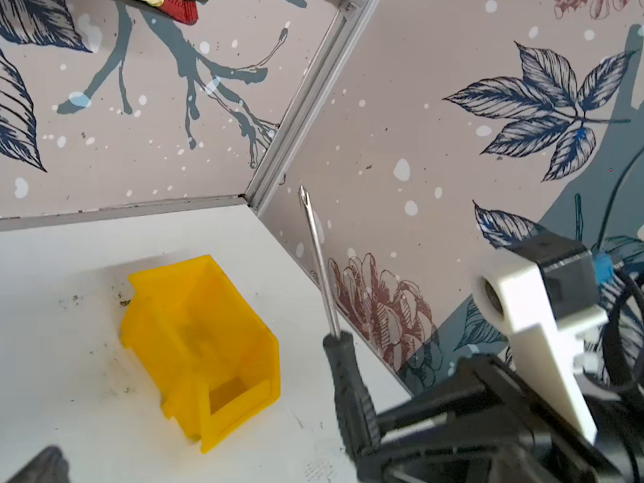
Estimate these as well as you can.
**Question:** how far do the fingers have to go forward to get to the screwdriver
**Answer:** 90 mm.

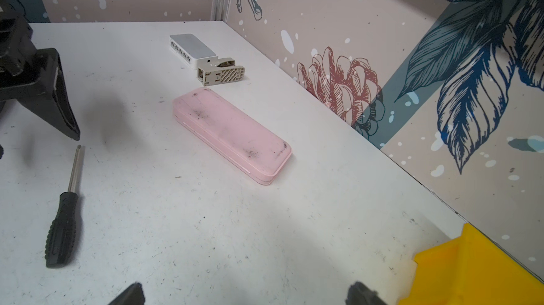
**Question:** how far do the fingers have to go forward to get to the pink case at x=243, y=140
**Answer:** 250 mm.

